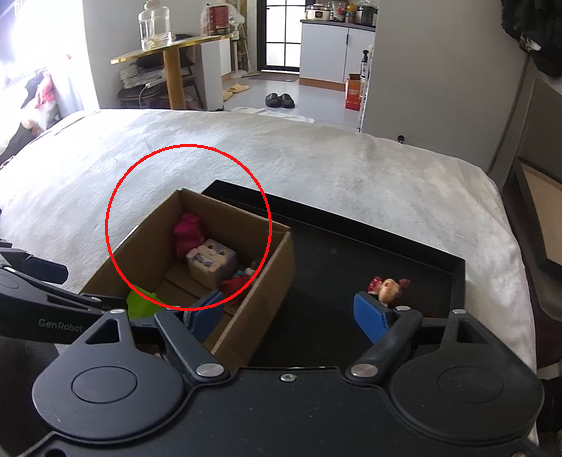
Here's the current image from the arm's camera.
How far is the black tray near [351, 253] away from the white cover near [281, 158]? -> ~28.4 centimeters
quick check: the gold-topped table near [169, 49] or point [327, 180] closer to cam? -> point [327, 180]
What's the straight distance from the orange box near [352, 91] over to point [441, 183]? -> ~166.4 centimeters
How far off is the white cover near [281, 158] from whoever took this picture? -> ~53.5 centimeters
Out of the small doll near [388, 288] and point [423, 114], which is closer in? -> the small doll near [388, 288]
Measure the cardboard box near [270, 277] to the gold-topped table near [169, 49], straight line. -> ~89.0 centimeters
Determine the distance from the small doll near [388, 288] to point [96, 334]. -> ~27.7 centimeters
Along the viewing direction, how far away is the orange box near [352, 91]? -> ~179.7 centimeters
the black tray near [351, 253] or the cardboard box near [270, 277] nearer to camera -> the cardboard box
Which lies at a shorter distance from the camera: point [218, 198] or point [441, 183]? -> point [218, 198]
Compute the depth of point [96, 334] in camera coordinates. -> ~6.4 centimeters
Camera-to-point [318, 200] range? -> ~43.4 centimeters
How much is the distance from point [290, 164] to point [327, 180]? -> ~8.8 centimeters
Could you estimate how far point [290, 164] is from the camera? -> ~51.9 centimeters
